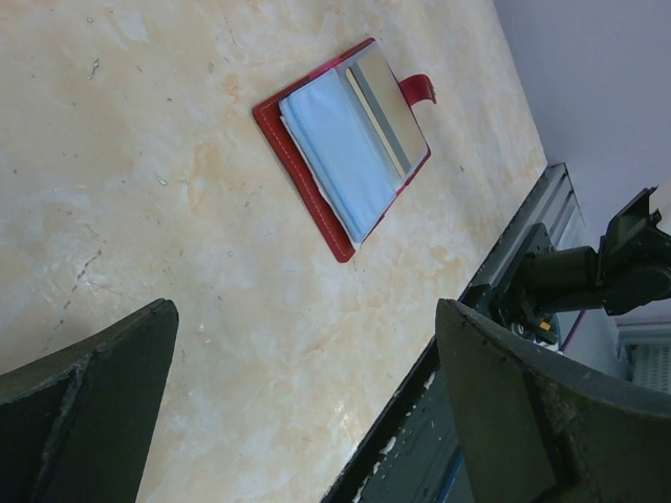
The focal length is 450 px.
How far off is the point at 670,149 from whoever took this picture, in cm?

roughly 64.9 centimetres

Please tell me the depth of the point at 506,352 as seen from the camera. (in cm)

roughly 10.0 centimetres

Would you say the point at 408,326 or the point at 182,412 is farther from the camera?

the point at 408,326

